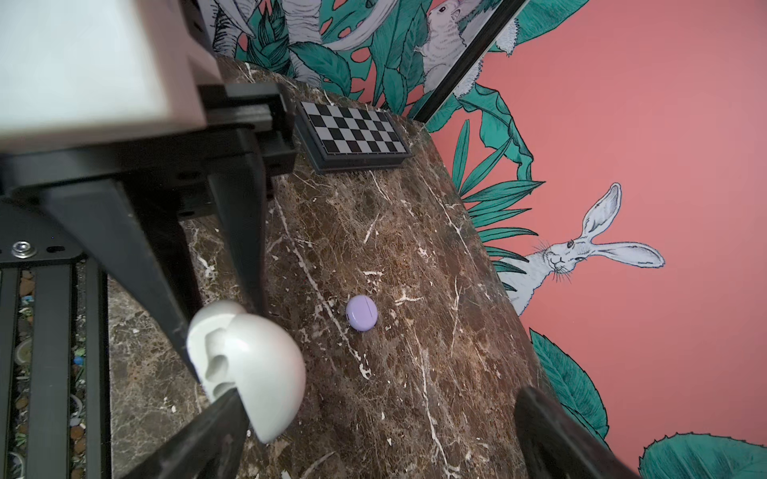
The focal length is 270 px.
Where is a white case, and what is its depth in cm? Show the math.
Pixel: (249, 373)
Endpoints: (191, 323), (299, 406)
Size in pixels = √((299 - 191)² + (406 - 323)²) = 136 px
True size ≈ 4.8 cm
Depth = focal length · true size / size in pixels = 270 · 4.8 / 136 = 9.5 cm
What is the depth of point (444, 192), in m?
0.72
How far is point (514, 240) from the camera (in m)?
0.69
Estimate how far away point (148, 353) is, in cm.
25.7
